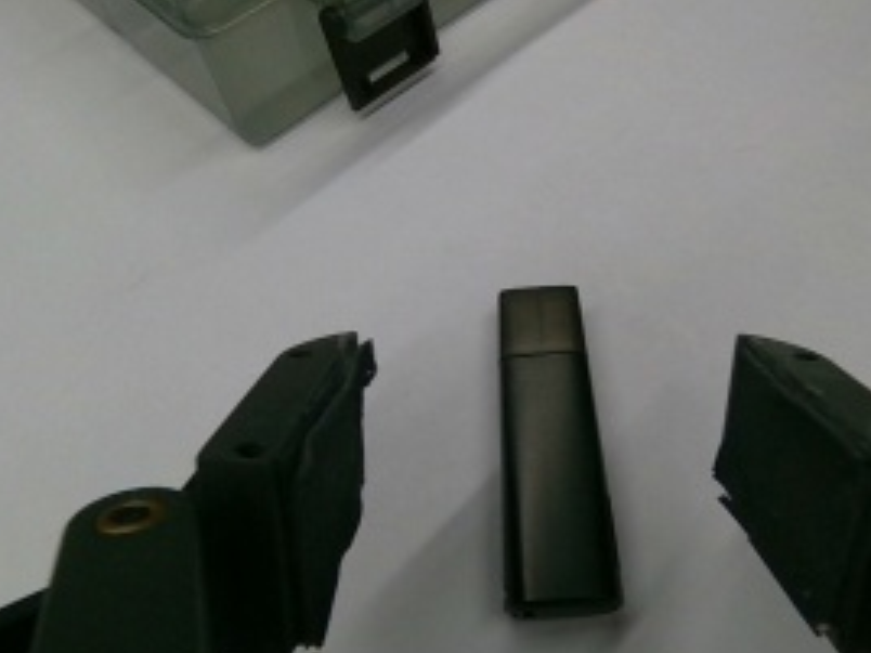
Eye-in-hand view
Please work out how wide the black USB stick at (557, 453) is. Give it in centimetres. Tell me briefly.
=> 1.7 centimetres wide.
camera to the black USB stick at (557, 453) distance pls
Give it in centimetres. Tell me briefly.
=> About 12.0 centimetres from the camera.
